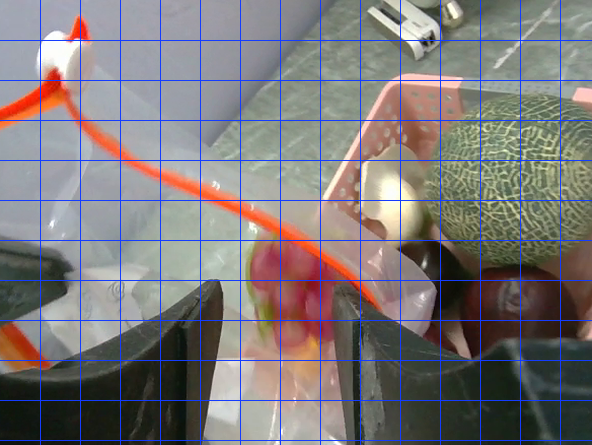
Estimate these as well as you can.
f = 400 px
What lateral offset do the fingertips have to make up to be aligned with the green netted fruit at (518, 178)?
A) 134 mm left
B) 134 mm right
B
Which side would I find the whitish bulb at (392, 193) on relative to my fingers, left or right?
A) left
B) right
B
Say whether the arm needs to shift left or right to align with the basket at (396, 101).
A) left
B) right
B
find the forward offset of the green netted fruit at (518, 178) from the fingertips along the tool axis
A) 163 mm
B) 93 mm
B
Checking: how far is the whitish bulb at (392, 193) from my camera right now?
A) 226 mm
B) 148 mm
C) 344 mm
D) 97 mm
C
